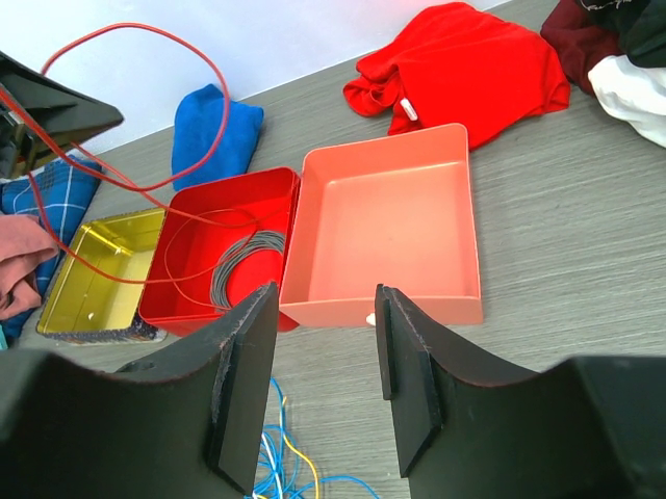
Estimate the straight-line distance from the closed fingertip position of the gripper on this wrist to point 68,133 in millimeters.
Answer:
269

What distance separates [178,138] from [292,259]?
314 millimetres

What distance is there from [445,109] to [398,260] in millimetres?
182

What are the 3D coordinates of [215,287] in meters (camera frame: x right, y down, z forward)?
(-0.144, 0.047, 0.493)

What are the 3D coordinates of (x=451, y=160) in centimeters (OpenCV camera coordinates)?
(13.2, -10.0, 46.2)

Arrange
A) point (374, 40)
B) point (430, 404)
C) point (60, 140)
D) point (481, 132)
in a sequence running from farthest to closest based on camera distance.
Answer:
point (374, 40) → point (481, 132) → point (60, 140) → point (430, 404)

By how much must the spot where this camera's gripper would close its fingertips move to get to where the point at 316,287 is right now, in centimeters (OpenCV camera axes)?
(-1.7, 2.5, 30.3)

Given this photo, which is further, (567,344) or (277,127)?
(277,127)

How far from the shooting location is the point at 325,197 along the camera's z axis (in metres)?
0.506

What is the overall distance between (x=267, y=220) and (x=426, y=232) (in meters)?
0.207

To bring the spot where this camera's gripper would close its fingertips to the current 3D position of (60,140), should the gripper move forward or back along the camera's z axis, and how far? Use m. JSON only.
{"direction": "forward", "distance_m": 0.152}

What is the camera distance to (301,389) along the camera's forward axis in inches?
15.96

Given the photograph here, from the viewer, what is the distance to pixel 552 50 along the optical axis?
1.485ft

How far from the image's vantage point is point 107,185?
2.336 feet

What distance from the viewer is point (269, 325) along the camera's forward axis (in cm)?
12.9

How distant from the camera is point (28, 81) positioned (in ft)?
0.971

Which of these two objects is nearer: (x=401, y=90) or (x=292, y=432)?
(x=292, y=432)

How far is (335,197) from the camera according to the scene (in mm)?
504

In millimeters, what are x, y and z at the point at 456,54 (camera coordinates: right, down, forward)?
(142, -227, 472)

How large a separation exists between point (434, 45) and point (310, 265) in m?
0.307

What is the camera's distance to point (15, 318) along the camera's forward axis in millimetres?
600

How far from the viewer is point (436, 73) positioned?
46.5 centimetres

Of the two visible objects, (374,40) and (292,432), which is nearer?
(292,432)

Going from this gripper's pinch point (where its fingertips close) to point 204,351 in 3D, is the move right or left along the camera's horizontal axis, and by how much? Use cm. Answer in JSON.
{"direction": "left", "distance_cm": 2.4}

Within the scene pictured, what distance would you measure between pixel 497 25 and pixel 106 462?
1.929 feet

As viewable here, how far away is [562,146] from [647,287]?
6.66 inches

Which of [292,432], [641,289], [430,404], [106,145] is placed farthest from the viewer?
[106,145]
